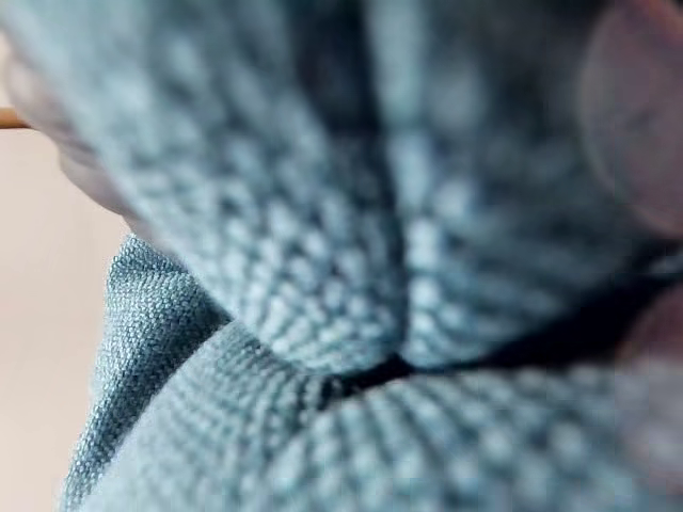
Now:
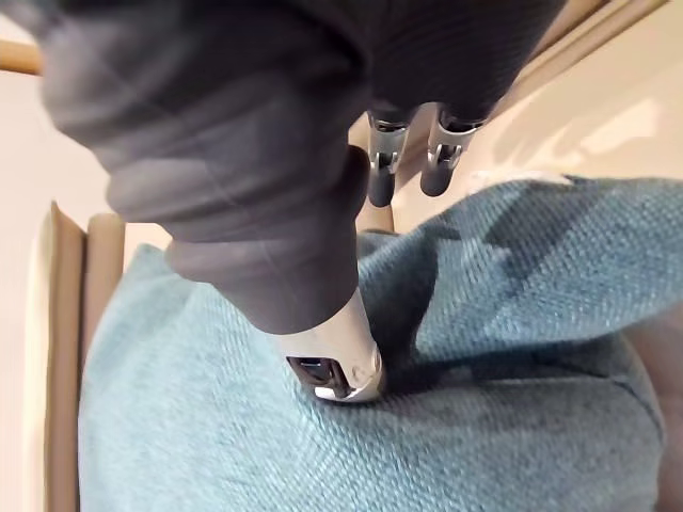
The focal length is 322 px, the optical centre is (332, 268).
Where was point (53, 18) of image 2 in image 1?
moved
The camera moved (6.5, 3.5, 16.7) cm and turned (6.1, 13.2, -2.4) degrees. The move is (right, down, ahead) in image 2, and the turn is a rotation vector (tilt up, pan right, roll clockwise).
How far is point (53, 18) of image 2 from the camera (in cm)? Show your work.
In image 1: it moved, so can't triangulate
Estimated depth ≈ 3.6 cm
